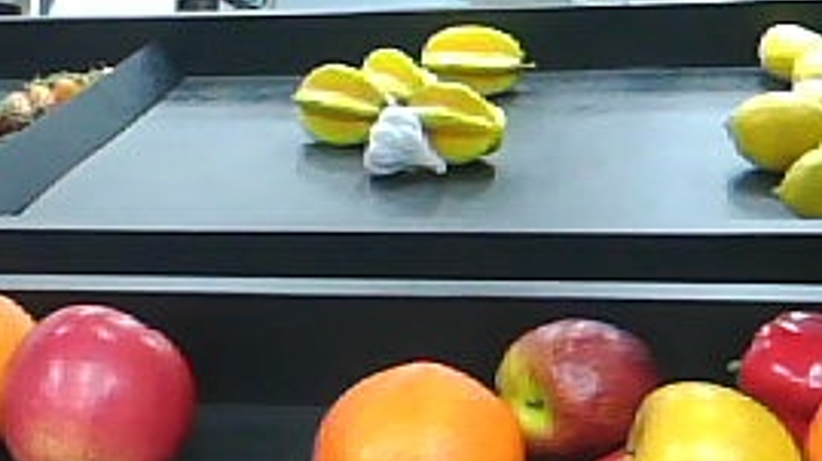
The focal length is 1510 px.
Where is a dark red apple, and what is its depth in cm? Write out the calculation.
Location: (96, 386)
Edge pixels: (4, 401), (194, 401)
Apparent span = 194 - 4 = 190 px
Actual span ≈ 9.2 cm
Distance = focal length · actual span / apparent span = 1510 · 9.2 / 190 = 73.1 cm
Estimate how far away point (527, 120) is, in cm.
140.0
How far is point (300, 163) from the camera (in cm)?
131.5
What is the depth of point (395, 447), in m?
0.646
